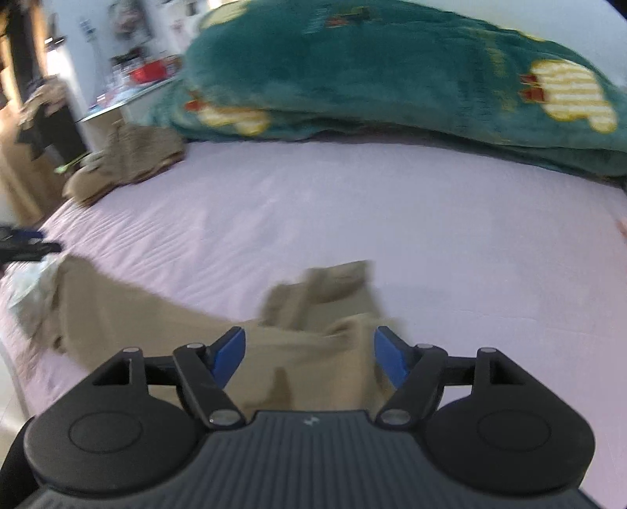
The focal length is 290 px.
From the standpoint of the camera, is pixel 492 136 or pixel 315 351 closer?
pixel 315 351

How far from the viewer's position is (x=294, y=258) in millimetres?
396

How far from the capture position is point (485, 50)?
0.409 metres

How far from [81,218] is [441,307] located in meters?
0.822

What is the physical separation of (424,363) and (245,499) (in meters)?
0.065

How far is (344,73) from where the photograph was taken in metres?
0.493

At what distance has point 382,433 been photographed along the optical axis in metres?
0.051

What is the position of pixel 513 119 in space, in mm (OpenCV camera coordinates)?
(414, -291, 431)

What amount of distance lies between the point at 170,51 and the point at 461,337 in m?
1.940

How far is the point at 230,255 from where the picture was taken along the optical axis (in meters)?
0.415

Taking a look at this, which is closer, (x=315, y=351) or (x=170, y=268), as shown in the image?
(x=315, y=351)

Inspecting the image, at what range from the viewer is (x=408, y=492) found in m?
0.035

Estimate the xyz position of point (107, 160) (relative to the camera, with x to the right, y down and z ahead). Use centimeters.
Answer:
(-55.6, -28.0, 61.8)

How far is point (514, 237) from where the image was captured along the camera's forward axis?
14.48 inches

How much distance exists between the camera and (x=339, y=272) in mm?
346

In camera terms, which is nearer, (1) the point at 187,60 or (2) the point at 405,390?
(2) the point at 405,390

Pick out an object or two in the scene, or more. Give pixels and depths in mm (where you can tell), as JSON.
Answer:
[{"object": "tan thin-fabric garment", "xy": [165, 313]}, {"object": "pink quilted bed cover", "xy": [353, 204], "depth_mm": 464}]

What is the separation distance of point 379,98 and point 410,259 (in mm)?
350
